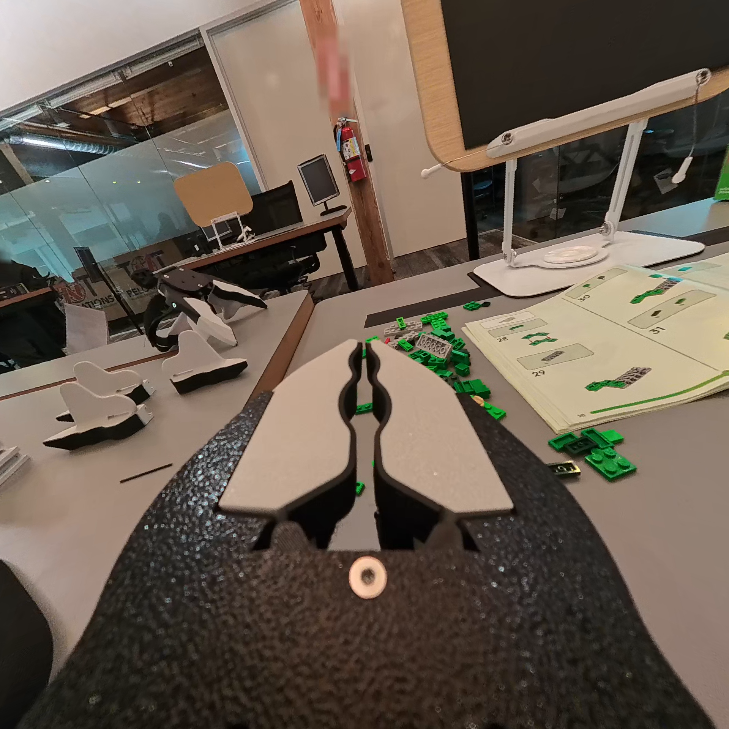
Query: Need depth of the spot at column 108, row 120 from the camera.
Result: Its depth is about 313.5 centimeters.
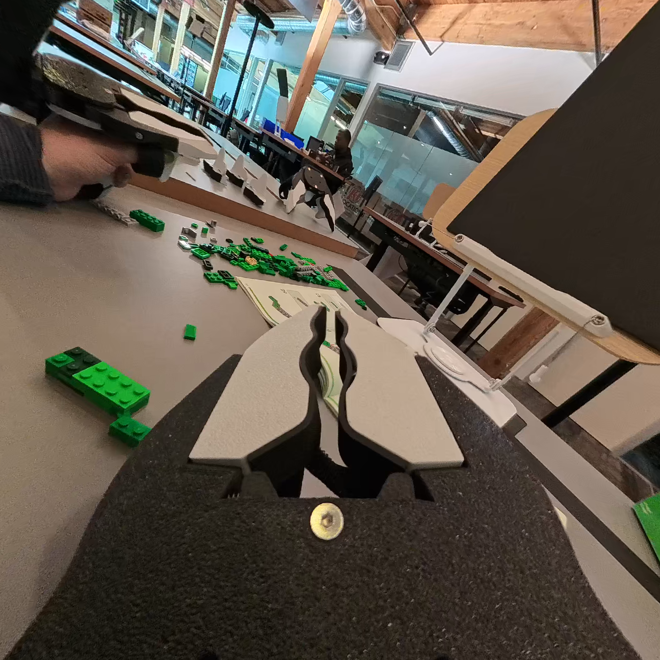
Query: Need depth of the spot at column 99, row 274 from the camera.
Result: Its depth is about 22.6 centimeters.
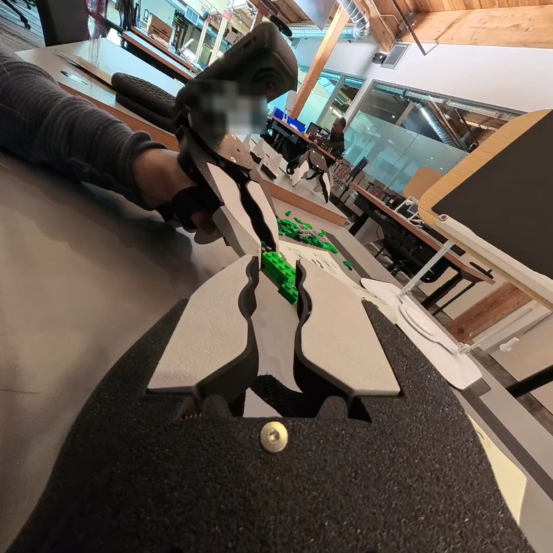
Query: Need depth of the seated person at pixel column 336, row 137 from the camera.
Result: Its depth is about 340.3 centimeters.
